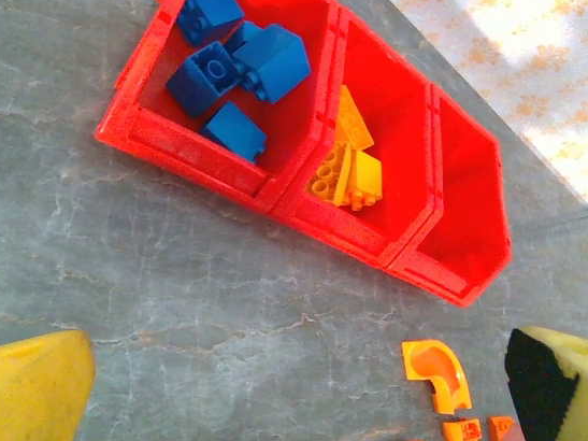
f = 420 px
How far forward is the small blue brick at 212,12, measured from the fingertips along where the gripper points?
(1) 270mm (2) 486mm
1
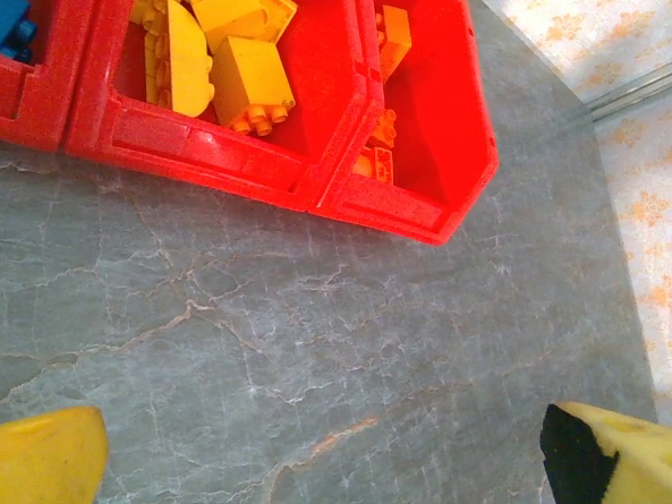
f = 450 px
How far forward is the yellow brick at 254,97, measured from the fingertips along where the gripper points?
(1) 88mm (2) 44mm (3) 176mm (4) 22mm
3
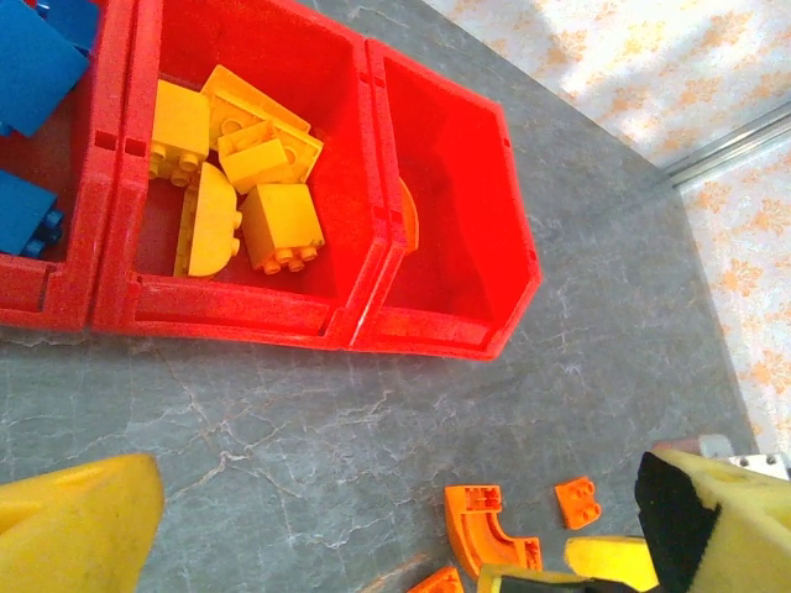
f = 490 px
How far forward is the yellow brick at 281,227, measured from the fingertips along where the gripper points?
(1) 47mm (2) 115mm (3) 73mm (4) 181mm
4
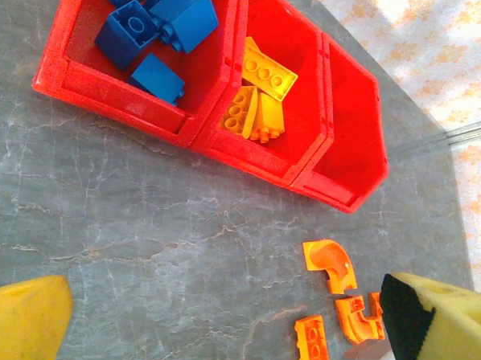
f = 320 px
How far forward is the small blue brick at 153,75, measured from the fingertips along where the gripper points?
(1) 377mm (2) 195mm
2
